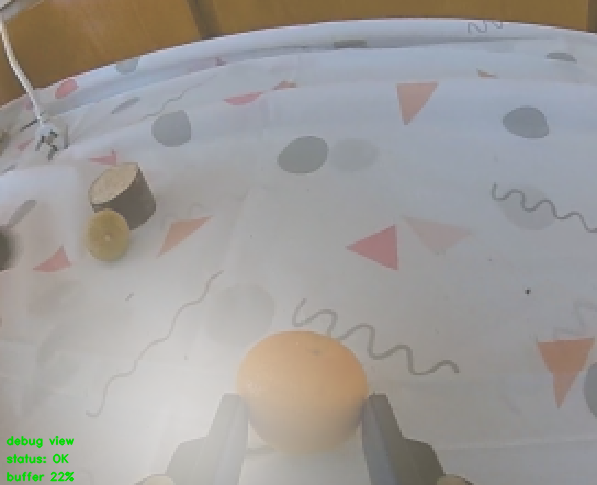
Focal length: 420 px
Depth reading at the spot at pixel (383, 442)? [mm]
92 millimeters
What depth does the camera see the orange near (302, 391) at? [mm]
105 millimeters
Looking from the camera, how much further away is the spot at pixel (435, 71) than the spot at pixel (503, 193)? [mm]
100 millimeters
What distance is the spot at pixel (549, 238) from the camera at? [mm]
172 millimeters
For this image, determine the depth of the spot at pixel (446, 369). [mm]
139 millimeters
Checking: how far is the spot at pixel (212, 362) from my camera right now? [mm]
159 millimeters
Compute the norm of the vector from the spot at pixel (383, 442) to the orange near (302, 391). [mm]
25 millimeters
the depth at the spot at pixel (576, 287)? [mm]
151 millimeters
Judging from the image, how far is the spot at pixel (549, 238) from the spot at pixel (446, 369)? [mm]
86 millimeters
